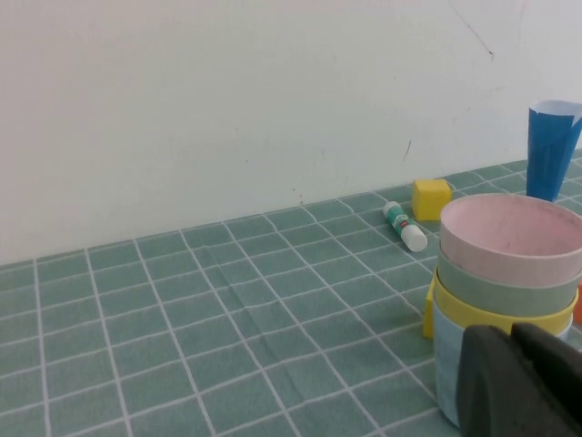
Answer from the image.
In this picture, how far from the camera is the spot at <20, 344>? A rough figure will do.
Close to 0.46 m.
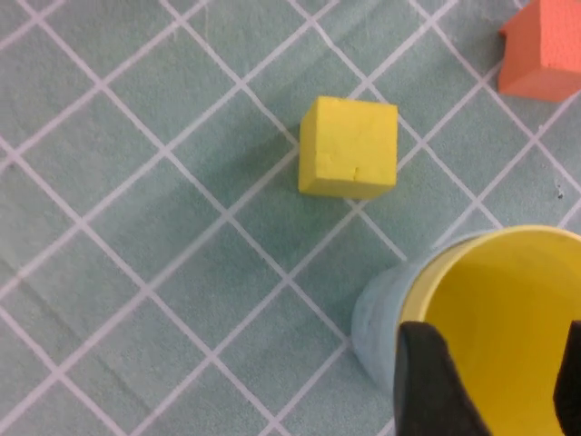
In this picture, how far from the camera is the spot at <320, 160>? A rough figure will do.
Close to 0.23 m.
